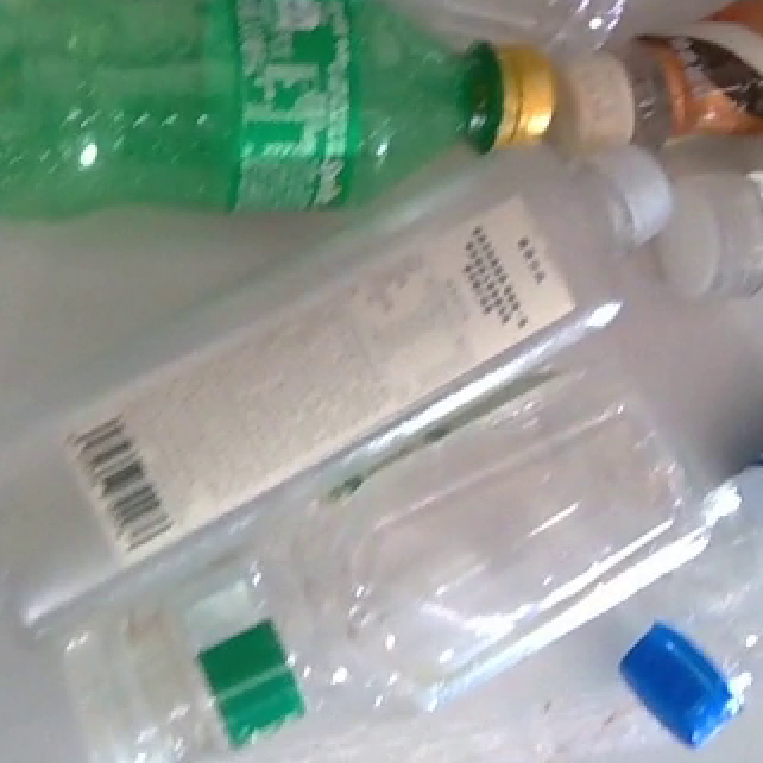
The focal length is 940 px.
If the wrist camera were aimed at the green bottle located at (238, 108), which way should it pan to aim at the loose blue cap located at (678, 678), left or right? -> Right
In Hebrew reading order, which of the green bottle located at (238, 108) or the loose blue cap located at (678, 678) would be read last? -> The green bottle
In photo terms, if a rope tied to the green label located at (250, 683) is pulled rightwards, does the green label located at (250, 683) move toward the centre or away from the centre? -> Toward the centre
